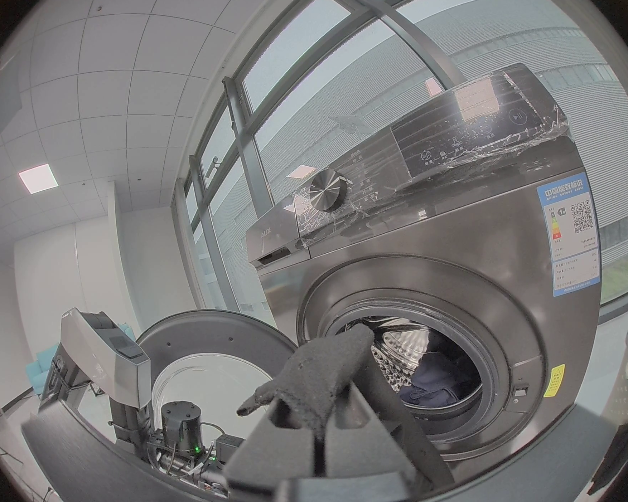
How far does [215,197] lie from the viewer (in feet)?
8.012

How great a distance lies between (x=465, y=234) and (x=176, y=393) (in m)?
0.521

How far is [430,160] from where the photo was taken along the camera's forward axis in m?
0.161

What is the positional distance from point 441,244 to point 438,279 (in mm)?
44

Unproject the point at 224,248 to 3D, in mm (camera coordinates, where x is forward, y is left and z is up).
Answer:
(2508, 1281, 37)

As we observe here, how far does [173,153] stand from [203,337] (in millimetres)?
3291

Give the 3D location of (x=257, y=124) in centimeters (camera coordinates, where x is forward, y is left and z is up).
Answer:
(149.9, 51.9, 118.1)

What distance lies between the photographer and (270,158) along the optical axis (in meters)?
1.512

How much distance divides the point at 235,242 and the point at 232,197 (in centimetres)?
54.6

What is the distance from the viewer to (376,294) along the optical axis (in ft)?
0.849

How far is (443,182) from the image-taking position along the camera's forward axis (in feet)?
0.521

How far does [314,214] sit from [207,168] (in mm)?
2891

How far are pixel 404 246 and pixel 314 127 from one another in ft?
4.164

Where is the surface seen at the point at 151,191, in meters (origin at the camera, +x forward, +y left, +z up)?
(2.780, 3.102, 1.159)

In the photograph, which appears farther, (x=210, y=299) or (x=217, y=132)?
(x=210, y=299)

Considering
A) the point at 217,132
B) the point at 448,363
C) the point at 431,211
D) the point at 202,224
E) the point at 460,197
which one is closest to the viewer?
the point at 460,197

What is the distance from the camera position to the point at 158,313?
2.693 metres

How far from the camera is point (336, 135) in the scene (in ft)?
3.449

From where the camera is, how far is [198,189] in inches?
100.78

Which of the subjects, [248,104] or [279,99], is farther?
[248,104]

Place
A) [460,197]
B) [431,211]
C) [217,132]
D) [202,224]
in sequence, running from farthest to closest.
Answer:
[202,224] > [217,132] > [431,211] > [460,197]

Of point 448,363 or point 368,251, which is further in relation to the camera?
point 448,363

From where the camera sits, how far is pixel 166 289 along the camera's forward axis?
2916 millimetres
